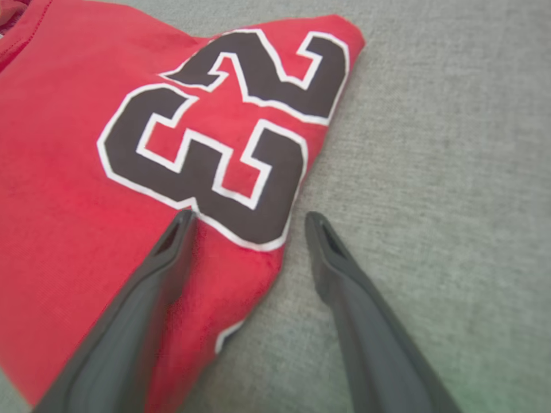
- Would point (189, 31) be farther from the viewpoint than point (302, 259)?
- yes
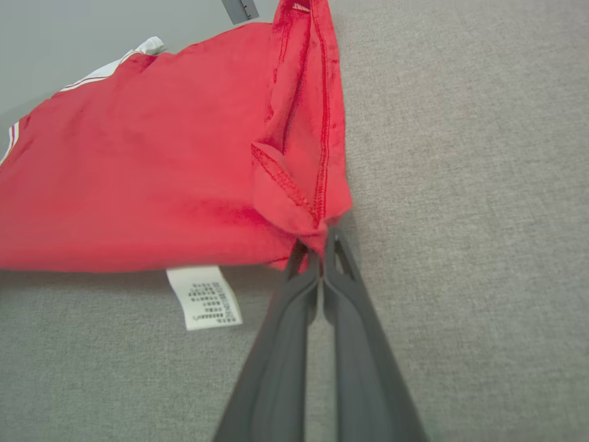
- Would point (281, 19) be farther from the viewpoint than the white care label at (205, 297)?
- yes
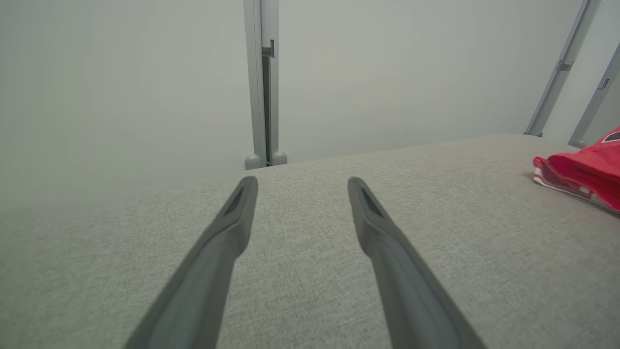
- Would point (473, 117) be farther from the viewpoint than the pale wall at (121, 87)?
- yes
